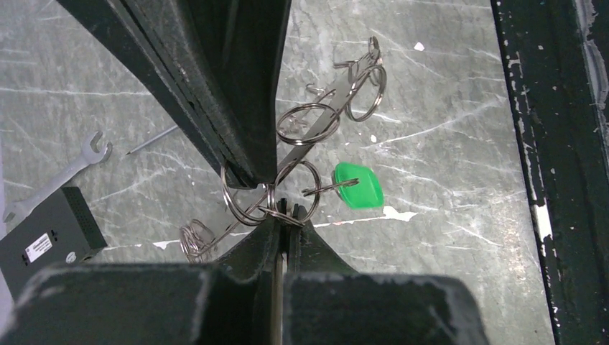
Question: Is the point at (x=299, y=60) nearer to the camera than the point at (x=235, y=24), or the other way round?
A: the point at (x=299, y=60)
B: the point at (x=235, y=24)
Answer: B

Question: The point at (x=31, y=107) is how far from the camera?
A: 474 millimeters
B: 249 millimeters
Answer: A

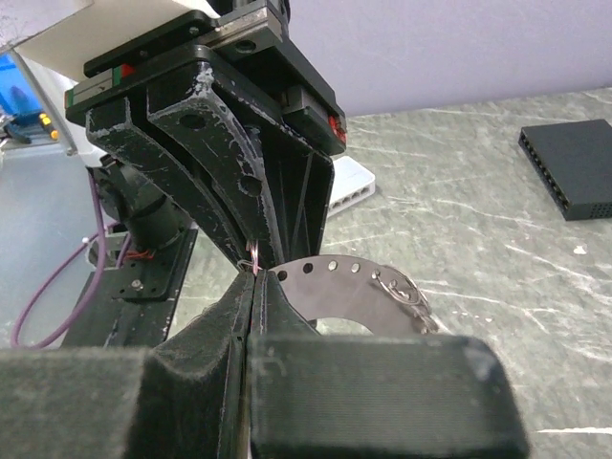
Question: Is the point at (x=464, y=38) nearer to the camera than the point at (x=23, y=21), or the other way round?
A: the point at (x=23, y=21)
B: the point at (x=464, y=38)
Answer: A

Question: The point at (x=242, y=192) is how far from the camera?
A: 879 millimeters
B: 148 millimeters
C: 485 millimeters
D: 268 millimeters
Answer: B

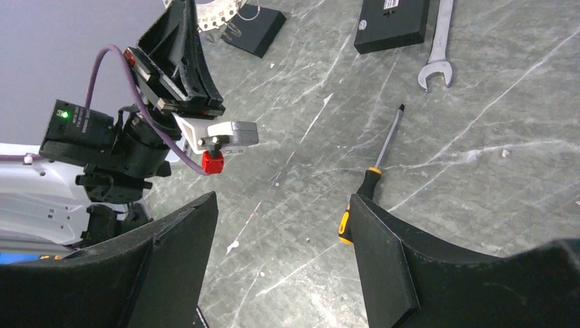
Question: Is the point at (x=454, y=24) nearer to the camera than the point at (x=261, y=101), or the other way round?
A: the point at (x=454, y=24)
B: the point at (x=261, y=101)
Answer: A

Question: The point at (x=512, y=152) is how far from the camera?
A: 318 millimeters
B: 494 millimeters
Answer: A

